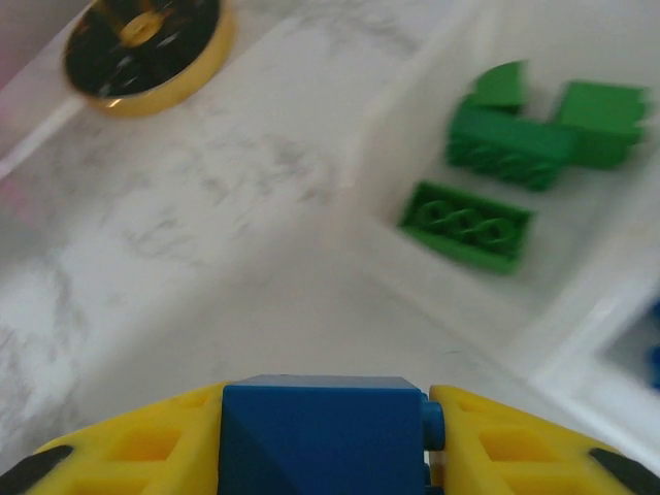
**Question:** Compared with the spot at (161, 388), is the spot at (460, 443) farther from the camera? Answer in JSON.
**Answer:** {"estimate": false}

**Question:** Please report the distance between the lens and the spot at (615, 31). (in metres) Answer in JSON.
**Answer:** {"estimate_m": 0.199}

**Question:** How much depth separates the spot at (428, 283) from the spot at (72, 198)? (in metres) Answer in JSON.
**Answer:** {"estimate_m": 0.124}

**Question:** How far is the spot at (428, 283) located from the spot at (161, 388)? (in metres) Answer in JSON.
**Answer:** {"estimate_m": 0.169}

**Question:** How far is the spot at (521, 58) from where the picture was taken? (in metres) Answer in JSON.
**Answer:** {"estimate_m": 0.231}

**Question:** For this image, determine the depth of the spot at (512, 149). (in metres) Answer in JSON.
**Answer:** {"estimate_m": 0.213}

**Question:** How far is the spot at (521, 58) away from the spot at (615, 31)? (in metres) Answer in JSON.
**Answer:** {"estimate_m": 0.045}

